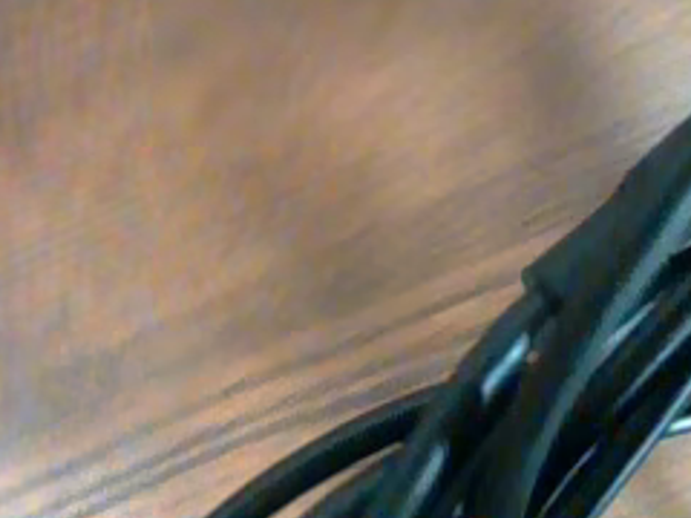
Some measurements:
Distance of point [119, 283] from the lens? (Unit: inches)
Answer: about 6.2 inches
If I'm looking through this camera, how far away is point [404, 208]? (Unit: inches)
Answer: about 6.2 inches
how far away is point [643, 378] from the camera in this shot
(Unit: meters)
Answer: about 0.088 meters
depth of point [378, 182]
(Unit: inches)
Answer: about 6.1 inches
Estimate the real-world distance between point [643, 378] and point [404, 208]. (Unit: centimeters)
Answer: about 7.4 centimeters
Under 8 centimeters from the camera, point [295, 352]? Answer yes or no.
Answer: no
